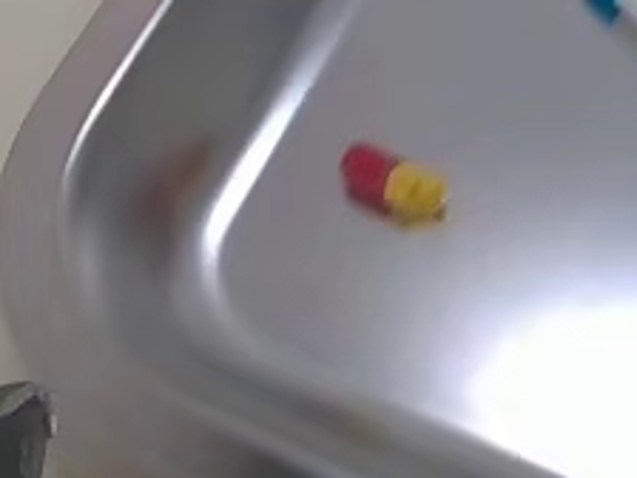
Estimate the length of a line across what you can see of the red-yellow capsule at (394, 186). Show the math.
Real size ~ 1.8 cm
Endpoints: (342, 165), (445, 208)
Size in the image = sqrt((445 - 342)**2 + (208 - 165)**2) = 112 px
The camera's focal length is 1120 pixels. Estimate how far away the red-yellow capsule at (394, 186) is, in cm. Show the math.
Distance = focal length * real size / size in the image = 1120 * 1.8 / 112 = 18.0 cm
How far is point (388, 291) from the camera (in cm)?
17.5
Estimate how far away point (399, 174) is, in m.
0.18
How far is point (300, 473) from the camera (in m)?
0.14
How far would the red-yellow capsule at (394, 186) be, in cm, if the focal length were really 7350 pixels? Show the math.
Distance = focal length * real size / size in the image = 7350 * 1.8 / 112 = 118.1 cm
